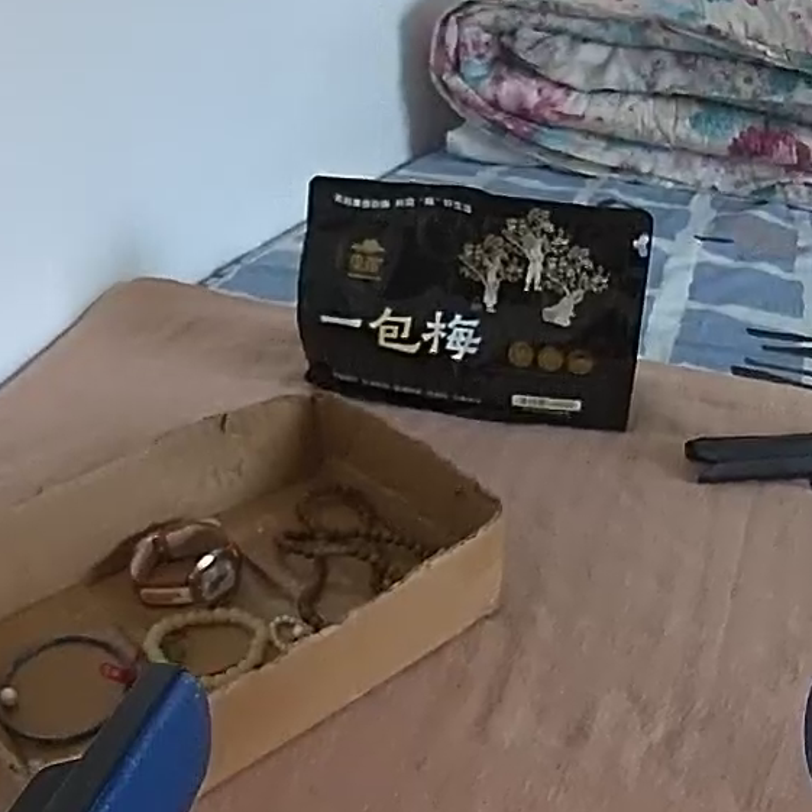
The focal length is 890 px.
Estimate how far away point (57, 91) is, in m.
0.61
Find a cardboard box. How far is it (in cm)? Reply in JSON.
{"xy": [38, 571], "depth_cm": 41.2}
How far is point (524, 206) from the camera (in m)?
0.56
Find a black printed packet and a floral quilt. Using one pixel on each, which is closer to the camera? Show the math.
Black printed packet: pixel (440, 297), depth ≈ 58.6 cm
Floral quilt: pixel (698, 74), depth ≈ 112.1 cm
Comparison: 58.6 < 112.1
Closer: black printed packet
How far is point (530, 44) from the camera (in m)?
1.14
